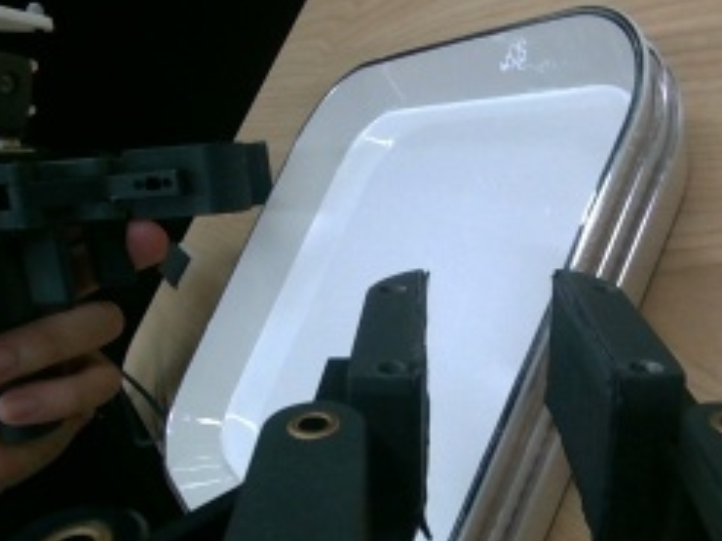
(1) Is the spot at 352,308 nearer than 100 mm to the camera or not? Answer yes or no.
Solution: No
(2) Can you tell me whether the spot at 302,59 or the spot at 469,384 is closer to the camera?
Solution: spot at 469,384
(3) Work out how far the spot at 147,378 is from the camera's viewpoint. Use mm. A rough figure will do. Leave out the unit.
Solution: 354
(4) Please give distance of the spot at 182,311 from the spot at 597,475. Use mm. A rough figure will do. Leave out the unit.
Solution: 306
